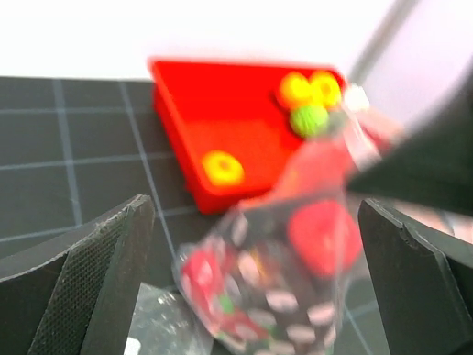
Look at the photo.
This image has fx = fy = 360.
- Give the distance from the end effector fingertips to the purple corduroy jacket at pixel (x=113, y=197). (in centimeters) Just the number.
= No purple corduroy jacket visible
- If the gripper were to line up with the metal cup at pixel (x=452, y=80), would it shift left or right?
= Metal cup not found
- Locate any bag and estimate the distance from the camera (centimeters).
= (x=273, y=301), 33.3 cm
